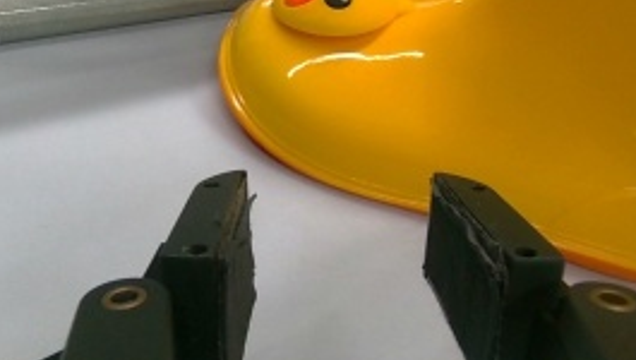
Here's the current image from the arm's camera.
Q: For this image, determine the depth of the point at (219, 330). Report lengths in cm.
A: 7.7
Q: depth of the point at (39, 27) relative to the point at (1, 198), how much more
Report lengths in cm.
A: 4.4
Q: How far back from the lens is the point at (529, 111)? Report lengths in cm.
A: 16.9
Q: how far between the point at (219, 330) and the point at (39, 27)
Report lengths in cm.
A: 16.8
